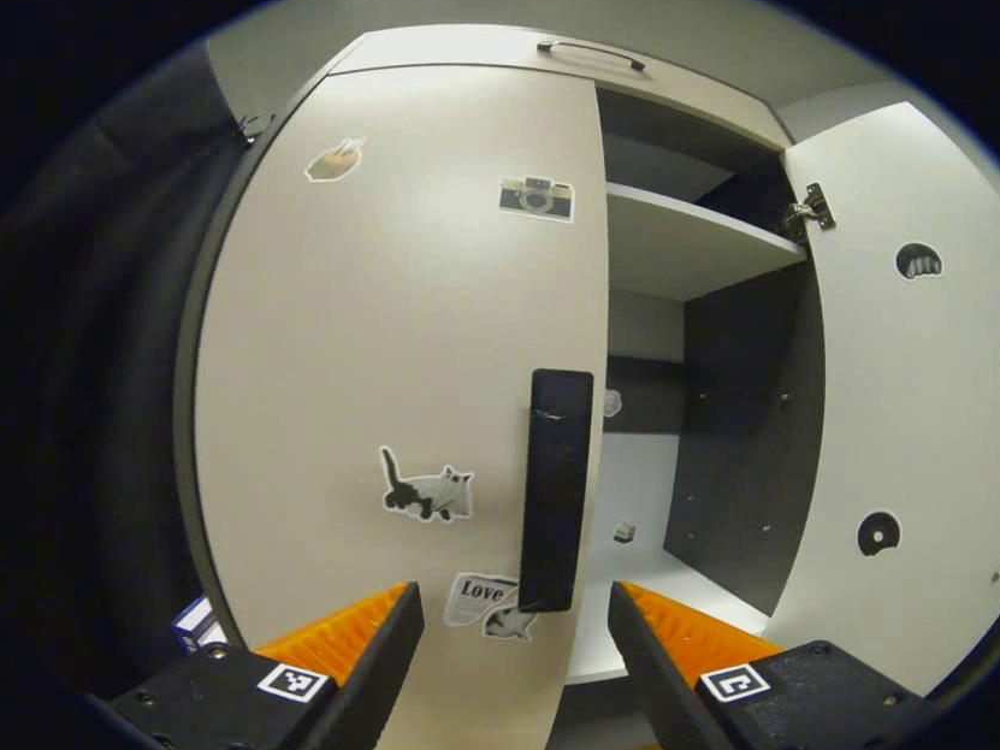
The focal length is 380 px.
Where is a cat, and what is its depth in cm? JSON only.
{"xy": [427, 486], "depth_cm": 20.1}
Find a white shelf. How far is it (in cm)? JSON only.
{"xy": [686, 240], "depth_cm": 31.2}
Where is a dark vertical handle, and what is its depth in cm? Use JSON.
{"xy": [557, 486], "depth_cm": 18.0}
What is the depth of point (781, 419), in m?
0.335
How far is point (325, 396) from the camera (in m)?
0.188
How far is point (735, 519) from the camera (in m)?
0.400
